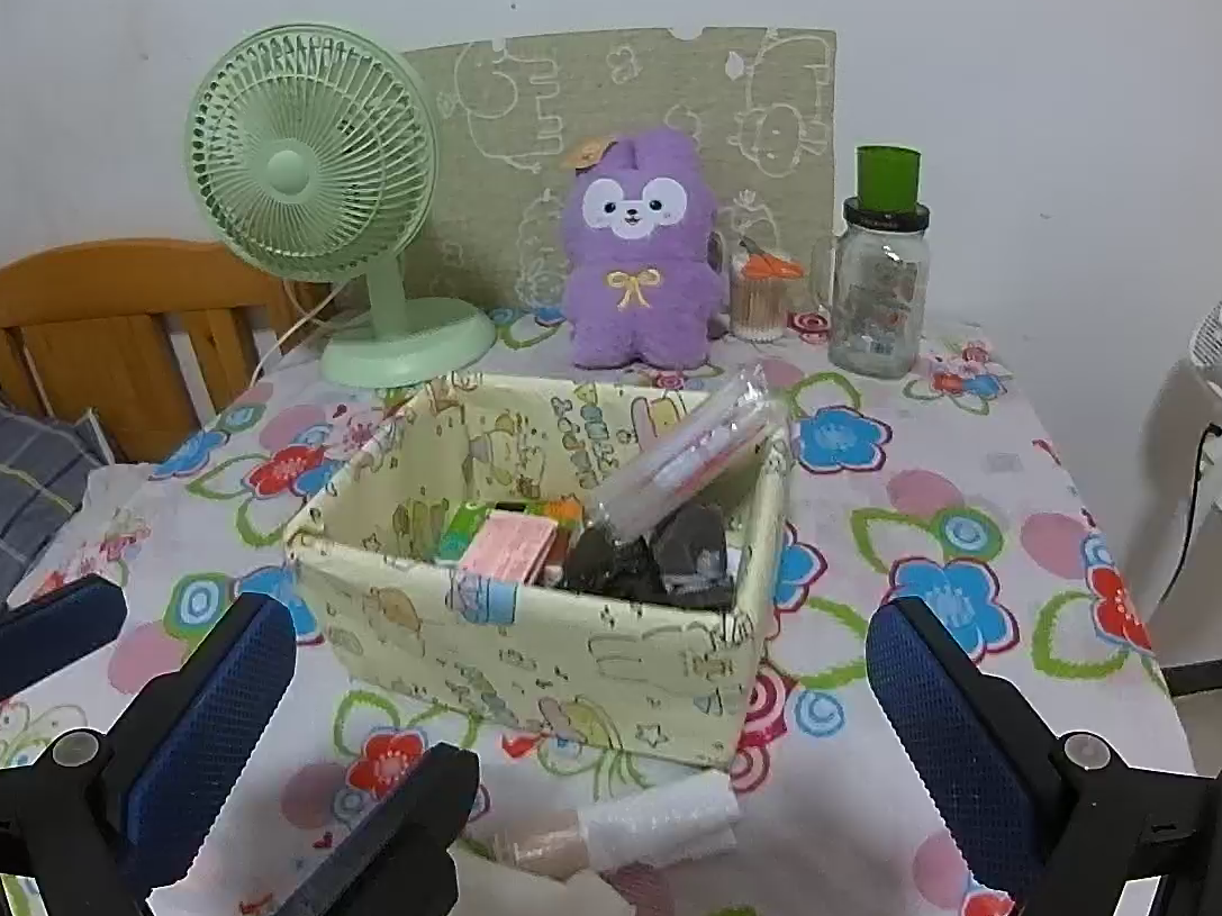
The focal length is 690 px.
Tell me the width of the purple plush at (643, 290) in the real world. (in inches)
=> Roughly 5 inches.
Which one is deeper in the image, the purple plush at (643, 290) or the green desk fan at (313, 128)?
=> The purple plush.
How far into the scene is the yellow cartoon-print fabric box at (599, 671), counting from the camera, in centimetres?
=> Roughly 24 centimetres.
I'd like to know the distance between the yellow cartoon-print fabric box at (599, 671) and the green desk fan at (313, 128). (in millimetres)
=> My estimate is 413 millimetres.
